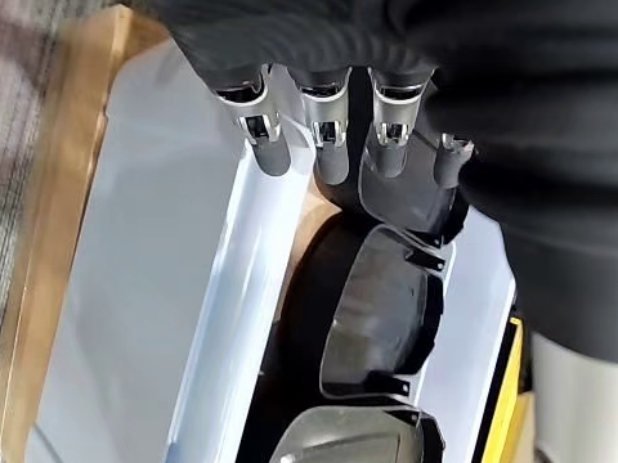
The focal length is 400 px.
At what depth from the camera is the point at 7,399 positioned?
1.713 feet

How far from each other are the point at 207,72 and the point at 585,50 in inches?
3.49

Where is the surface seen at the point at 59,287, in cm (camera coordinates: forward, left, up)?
(43.2, 24.7, -5.8)

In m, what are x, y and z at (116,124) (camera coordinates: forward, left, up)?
(0.389, 0.170, 0.095)

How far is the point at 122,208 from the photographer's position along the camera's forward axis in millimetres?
346

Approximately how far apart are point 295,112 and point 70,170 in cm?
36.3

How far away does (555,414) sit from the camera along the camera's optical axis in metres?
0.062

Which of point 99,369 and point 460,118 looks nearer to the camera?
point 460,118

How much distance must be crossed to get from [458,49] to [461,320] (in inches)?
17.67

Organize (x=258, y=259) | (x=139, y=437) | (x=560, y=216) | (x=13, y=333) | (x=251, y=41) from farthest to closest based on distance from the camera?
(x=13, y=333), (x=139, y=437), (x=258, y=259), (x=251, y=41), (x=560, y=216)

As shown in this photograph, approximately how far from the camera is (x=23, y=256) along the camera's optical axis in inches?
20.98

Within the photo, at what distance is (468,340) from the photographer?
0.447 metres

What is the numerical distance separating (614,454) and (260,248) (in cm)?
13.9

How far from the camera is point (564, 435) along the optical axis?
0.061 m

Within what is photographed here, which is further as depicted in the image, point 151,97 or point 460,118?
point 151,97

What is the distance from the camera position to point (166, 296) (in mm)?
262

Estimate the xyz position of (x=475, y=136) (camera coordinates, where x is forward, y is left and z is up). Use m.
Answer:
(0.059, -0.025, 0.014)

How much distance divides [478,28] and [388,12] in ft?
0.055

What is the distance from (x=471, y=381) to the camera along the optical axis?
438 mm

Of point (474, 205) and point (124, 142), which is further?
point (124, 142)

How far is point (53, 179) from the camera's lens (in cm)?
48.5

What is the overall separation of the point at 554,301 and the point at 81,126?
47.9 centimetres

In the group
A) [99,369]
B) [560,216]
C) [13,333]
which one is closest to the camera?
[560,216]
